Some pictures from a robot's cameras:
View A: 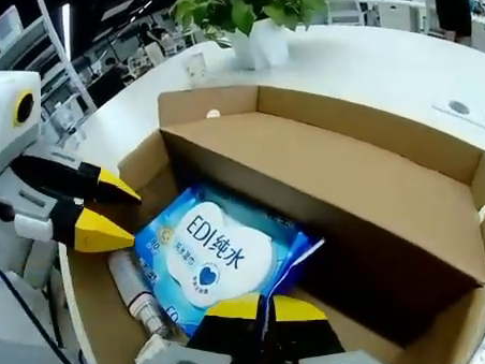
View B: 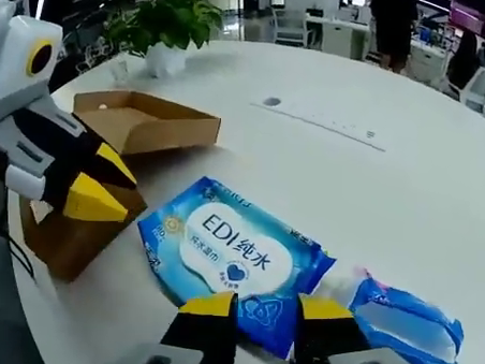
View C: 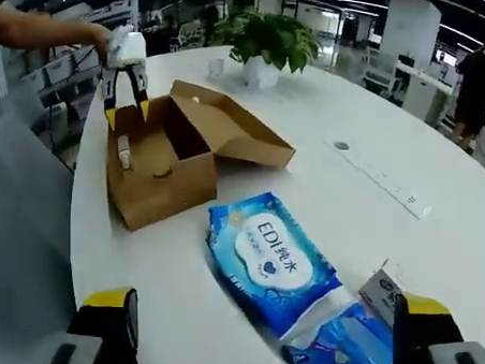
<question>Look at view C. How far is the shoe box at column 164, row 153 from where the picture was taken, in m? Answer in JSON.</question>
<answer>{"result_m": 0.464}</answer>
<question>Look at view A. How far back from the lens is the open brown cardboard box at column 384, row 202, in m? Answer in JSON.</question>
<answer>{"result_m": 0.101}</answer>
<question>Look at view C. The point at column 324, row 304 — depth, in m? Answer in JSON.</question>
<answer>{"result_m": 0.237}</answer>
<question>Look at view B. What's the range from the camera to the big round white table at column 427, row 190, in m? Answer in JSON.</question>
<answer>{"result_m": 0.258}</answer>
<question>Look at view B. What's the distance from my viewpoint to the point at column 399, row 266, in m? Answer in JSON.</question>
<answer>{"result_m": 0.191}</answer>
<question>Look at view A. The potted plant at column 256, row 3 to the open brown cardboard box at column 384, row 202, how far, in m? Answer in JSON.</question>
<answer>{"result_m": 0.473}</answer>
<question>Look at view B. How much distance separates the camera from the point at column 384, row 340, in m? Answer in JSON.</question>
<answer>{"result_m": 0.099}</answer>
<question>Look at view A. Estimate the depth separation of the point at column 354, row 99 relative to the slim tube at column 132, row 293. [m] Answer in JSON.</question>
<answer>{"result_m": 0.140}</answer>
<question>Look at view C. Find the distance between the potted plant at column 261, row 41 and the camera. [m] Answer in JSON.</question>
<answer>{"result_m": 0.647}</answer>
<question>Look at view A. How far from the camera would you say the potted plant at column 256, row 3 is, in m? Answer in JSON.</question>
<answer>{"result_m": 0.369}</answer>
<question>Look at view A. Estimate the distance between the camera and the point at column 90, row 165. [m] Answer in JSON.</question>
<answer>{"result_m": 0.178}</answer>
